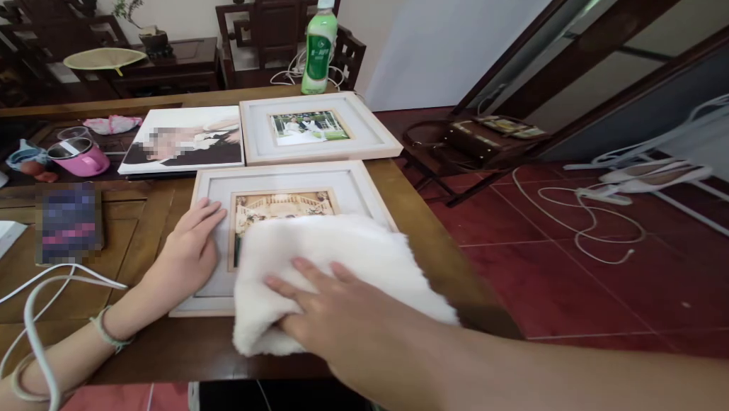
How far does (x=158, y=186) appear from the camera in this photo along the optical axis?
0.930 feet

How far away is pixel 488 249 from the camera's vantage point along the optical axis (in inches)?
57.46

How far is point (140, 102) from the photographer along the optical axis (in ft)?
1.44

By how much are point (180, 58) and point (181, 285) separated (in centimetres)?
125.0

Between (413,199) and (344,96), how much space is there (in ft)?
1.16

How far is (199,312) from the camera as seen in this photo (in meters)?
0.19

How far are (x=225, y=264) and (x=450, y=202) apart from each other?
136.5 cm

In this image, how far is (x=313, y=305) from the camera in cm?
15.3

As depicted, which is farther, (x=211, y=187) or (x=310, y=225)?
(x=211, y=187)

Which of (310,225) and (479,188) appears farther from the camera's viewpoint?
(479,188)

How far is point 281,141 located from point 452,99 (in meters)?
1.76

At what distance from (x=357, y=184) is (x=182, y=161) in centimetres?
27.5

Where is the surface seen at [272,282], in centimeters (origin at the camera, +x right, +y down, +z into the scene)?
(-8.3, 10.2, 21.3)

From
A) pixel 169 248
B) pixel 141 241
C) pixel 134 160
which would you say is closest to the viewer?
pixel 169 248

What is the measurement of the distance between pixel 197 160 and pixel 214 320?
291 mm

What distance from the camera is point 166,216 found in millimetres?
249

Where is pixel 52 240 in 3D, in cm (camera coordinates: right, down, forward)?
(-37.8, 6.6, 15.7)

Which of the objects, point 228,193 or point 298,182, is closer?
point 228,193

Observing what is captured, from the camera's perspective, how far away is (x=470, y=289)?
0.33m

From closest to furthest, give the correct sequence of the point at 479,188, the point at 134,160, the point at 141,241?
the point at 141,241 → the point at 134,160 → the point at 479,188

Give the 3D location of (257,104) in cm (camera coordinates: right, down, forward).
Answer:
(-21.3, -29.9, 44.6)

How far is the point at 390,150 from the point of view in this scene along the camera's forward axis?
43.2 centimetres

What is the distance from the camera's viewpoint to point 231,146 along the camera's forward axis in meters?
0.34
